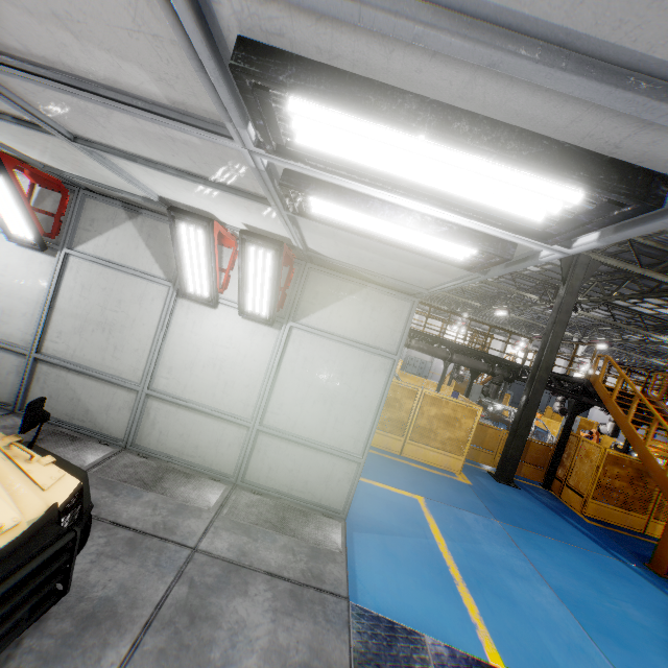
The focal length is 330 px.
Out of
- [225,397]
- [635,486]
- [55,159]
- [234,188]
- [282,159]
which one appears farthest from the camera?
[635,486]

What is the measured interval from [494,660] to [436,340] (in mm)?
12686

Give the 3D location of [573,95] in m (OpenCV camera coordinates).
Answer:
(0.66, -0.66, 0.92)

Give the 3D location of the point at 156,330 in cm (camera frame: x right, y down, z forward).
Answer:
(-306, -6, 573)

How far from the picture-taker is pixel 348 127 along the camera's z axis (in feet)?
4.41

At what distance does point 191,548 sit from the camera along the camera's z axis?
13.5ft

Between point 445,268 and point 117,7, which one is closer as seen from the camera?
point 117,7

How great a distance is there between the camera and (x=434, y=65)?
1.03 m

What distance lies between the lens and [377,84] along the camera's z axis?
117cm

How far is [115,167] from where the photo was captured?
11.7ft

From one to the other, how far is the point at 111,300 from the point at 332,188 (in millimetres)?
5224

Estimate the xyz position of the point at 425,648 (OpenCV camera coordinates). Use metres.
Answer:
(1.06, 3.67, 3.89)

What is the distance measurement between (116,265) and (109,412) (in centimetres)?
254

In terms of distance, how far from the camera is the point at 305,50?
3.75 ft

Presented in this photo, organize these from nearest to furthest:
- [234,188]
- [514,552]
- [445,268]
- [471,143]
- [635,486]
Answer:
1. [471,143]
2. [234,188]
3. [445,268]
4. [514,552]
5. [635,486]

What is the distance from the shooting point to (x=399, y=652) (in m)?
3.69

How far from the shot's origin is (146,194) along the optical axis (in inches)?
169

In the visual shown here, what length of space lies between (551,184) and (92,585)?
16.0 ft

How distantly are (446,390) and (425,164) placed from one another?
2385 centimetres

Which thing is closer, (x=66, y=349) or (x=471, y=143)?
(x=471, y=143)

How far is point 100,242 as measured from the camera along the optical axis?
18.7 ft

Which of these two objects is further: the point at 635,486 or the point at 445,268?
the point at 635,486

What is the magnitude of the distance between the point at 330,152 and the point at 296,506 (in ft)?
18.4
